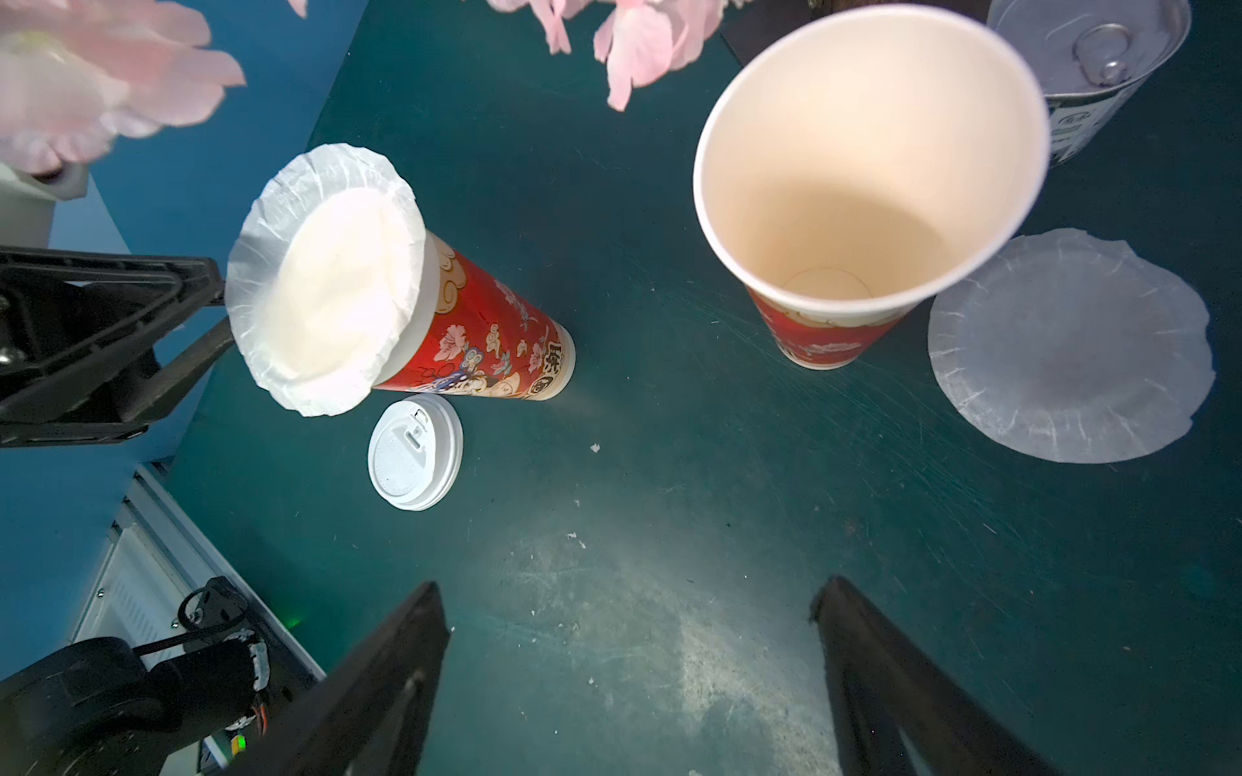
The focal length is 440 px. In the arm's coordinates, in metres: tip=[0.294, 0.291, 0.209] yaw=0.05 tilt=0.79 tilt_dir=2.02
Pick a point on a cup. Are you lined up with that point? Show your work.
Cup: pixel (929, 157)
Going straight down, the gripper lands at: (735, 540)
Offset right in the image: about 0.085 m
Offset up in the image: about 0.125 m
Image right, in the arm's axes = (cos(yaw), sin(yaw)) = (cos(0.05), sin(0.05)) = (0.999, 0.050)
Image up, in the arm's axes = (-sin(yaw), cos(yaw)) = (-0.050, 0.999)
Move = offset right * image right + offset up * image up = 0.085 * (0.999, 0.050) + 0.125 * (-0.050, 0.999) = (0.079, 0.129) m
New position = tip + move = (0.294, 0.291) + (0.079, 0.129) = (0.373, 0.420) m
Distance to move = sqrt(0.079^2 + 0.129^2) = 0.151 m
Lined up (within 0.02 m)? 0.151 >= 0.02, so no
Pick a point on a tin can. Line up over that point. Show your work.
Tin can: pixel (1093, 46)
Going straight down, the gripper lands at: (735, 540)
Offset right in the image: about 0.182 m
Offset up in the image: about 0.216 m
Image right, in the arm's axes = (cos(yaw), sin(yaw)) = (cos(0.05), sin(0.05)) = (0.999, 0.050)
Image up, in the arm's axes = (-sin(yaw), cos(yaw)) = (-0.050, 0.999)
Move = offset right * image right + offset up * image up = 0.182 * (0.999, 0.050) + 0.216 * (-0.050, 0.999) = (0.171, 0.225) m
New position = tip + move = (0.294, 0.291) + (0.171, 0.225) = (0.465, 0.516) m
Distance to move = sqrt(0.171^2 + 0.225^2) = 0.283 m
Lined up before the move (within 0.02 m)? 0.283 >= 0.02, so no
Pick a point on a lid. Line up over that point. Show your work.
Lid: pixel (416, 438)
Going straight down, the gripper lands at: (735, 540)
Offset right in the image: about -0.250 m
Offset up in the image: about 0.066 m
Image right, in the arm's axes = (cos(yaw), sin(yaw)) = (cos(0.05), sin(0.05)) = (0.999, 0.050)
Image up, in the arm's axes = (-sin(yaw), cos(yaw)) = (-0.050, 0.999)
Move = offset right * image right + offset up * image up = -0.250 * (0.999, 0.050) + 0.066 * (-0.050, 0.999) = (-0.253, 0.053) m
New position = tip + move = (0.294, 0.291) + (-0.253, 0.053) = (0.041, 0.344) m
Distance to move = sqrt((-0.253)^2 + 0.053^2) = 0.258 m
Lined up before the move (within 0.02 m)? 0.258 >= 0.02, so no
